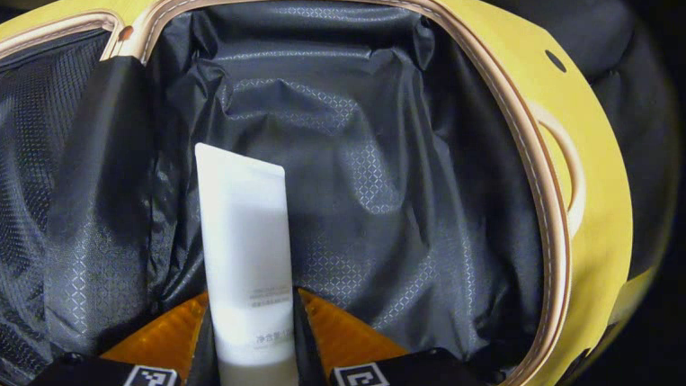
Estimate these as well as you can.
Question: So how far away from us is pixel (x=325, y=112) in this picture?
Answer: about 0.175 metres

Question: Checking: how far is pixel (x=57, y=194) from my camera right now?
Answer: about 0.072 metres

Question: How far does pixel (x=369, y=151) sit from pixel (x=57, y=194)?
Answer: about 0.171 metres

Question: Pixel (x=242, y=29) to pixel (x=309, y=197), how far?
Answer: about 0.139 metres

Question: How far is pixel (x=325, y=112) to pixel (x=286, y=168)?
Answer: about 0.050 metres

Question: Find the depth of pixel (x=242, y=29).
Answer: about 0.158 metres

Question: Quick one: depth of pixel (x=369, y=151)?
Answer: about 0.177 metres

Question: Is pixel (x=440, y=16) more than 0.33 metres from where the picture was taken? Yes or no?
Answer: no

